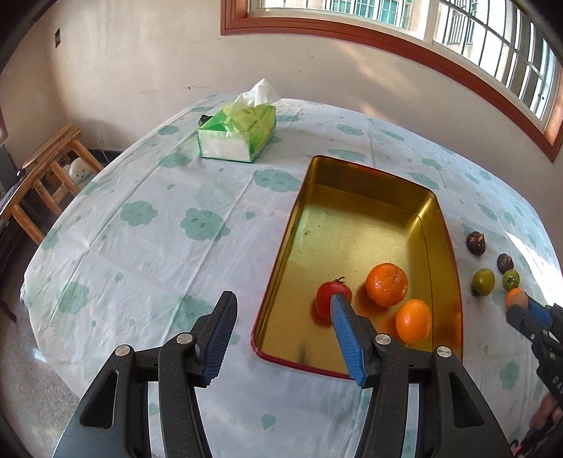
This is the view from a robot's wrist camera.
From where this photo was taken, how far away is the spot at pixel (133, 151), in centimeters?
Approx. 35.8 cm
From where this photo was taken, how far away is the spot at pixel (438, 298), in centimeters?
Approx. 18.4 cm
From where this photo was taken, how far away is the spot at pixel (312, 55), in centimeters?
Approx. 58.9 cm
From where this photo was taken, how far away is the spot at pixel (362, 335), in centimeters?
Approx. 7.8 cm
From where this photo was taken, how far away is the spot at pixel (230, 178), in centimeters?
Approx. 30.3 cm
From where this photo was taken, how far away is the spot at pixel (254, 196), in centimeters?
Approx. 28.0 cm
